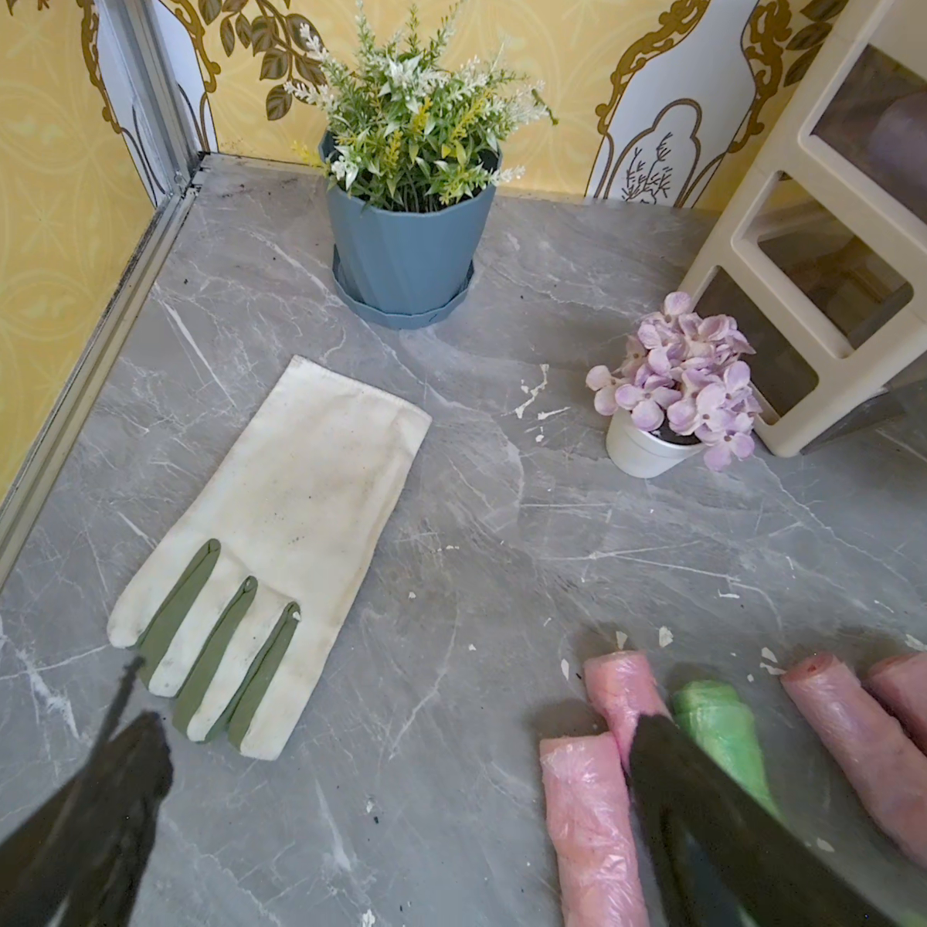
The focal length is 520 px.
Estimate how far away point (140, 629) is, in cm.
33.0
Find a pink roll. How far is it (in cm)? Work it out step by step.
Pixel: (915, 806)
Endpoints: (855, 790), (911, 741)
Span in the image = √((911 - 855)² + (790 - 741)²) = 74 px
Physical span ≈ 3.9 cm
Distance = focal length × physical span / span in the image = 520 × 3.9 / 74 = 27.4 cm
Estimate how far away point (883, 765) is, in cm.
28.4
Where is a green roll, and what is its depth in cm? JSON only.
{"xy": [709, 712], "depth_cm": 29.3}
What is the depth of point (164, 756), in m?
0.10
